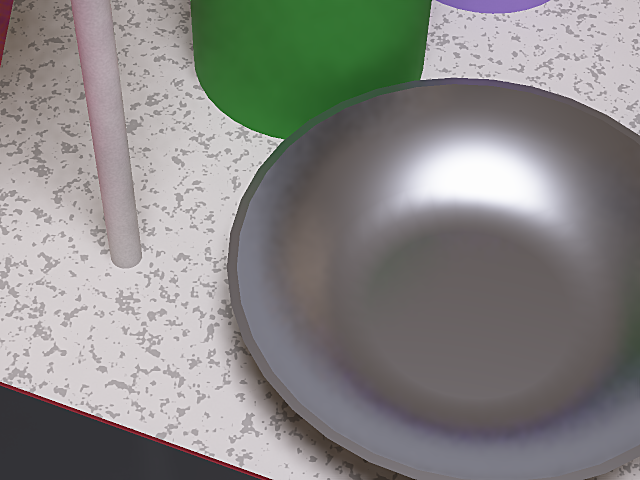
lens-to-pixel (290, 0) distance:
438 millimetres.
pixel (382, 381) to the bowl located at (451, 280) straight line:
45 millimetres.
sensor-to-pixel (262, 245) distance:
436 millimetres.
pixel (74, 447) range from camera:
407 millimetres.
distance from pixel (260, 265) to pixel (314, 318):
24 millimetres.
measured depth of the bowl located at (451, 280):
452 millimetres.
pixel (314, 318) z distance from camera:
437 millimetres.
